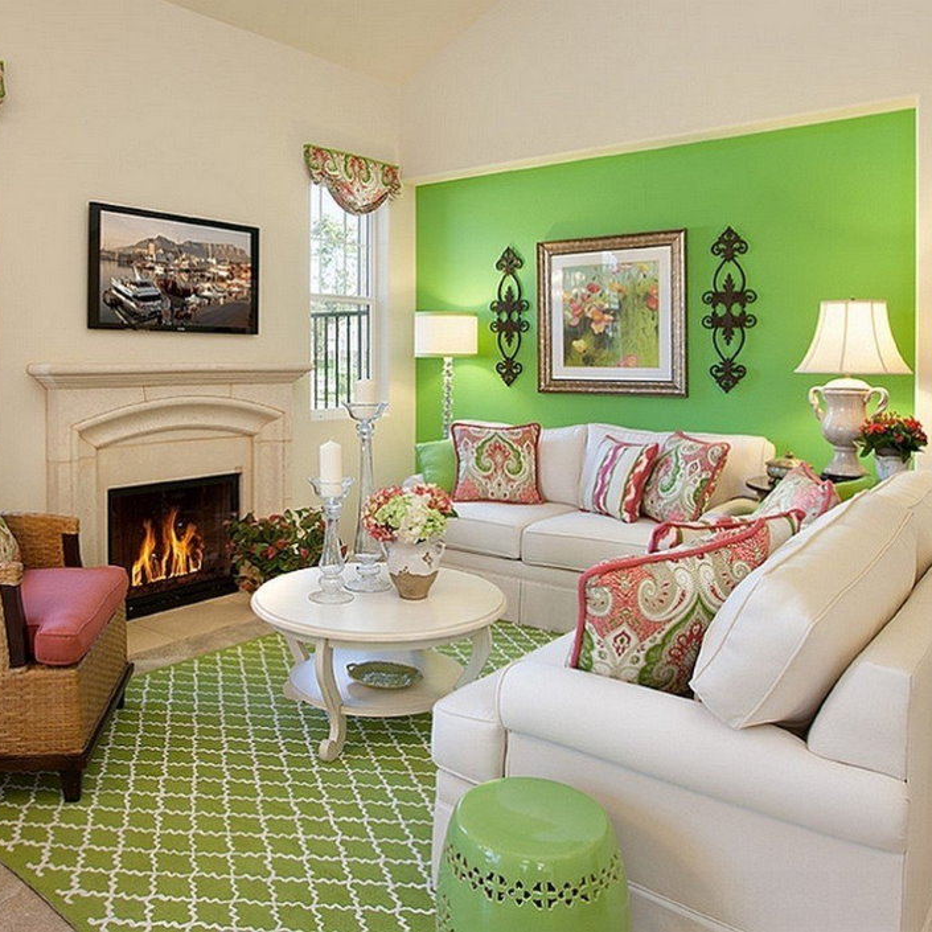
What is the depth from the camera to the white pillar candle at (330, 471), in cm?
306.8
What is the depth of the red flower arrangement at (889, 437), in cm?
388.9
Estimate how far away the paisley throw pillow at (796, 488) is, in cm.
269.4
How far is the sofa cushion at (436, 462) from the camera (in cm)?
504.3
